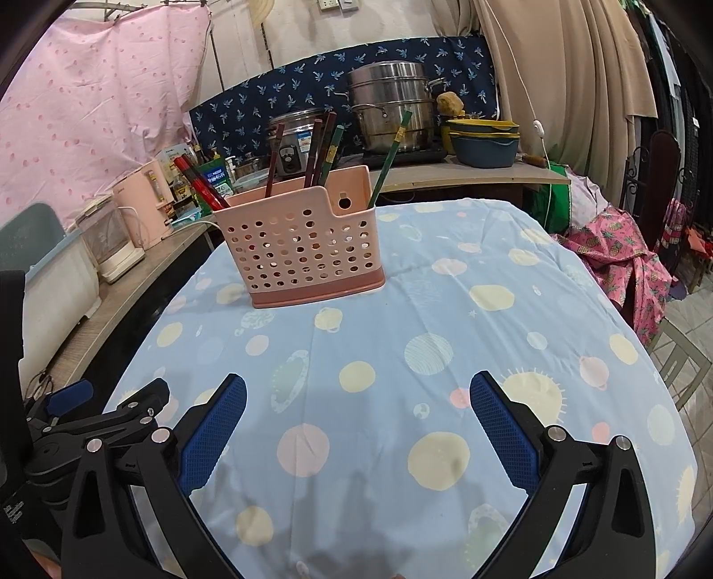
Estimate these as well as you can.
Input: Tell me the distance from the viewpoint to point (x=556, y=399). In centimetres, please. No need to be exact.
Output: 18 cm
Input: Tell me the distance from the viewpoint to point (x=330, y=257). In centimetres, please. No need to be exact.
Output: 32 cm
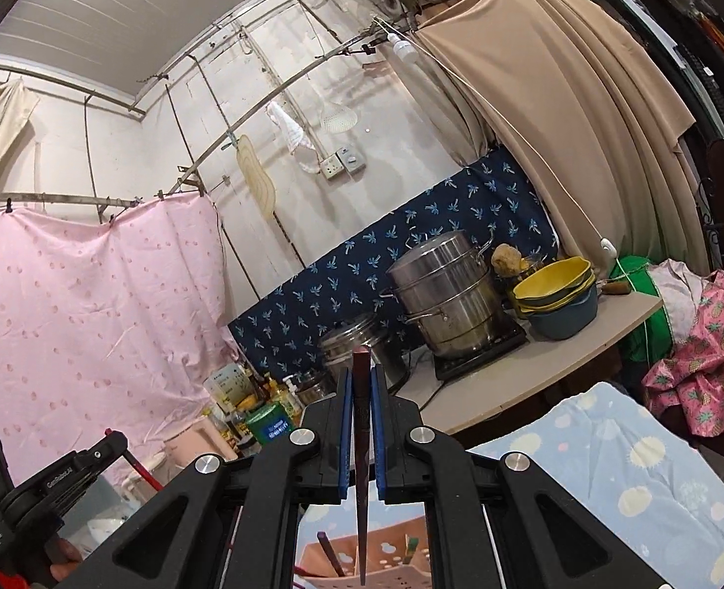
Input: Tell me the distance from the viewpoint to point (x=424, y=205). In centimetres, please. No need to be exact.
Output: 110 cm
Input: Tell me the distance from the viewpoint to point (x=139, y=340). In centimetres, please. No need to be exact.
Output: 86 cm
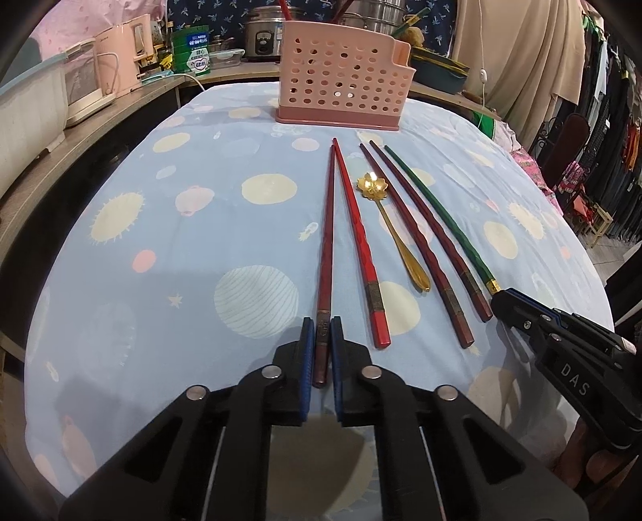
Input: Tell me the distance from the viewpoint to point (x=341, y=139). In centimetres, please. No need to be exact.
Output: 27 cm
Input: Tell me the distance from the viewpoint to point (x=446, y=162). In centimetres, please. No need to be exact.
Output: 27 cm
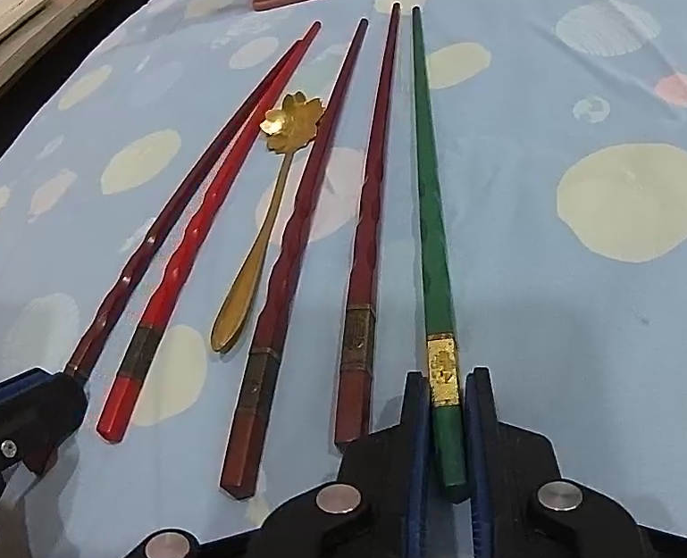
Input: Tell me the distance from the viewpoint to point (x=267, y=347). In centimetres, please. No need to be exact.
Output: 15 cm
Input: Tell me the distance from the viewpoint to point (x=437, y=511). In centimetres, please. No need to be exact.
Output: 11 cm
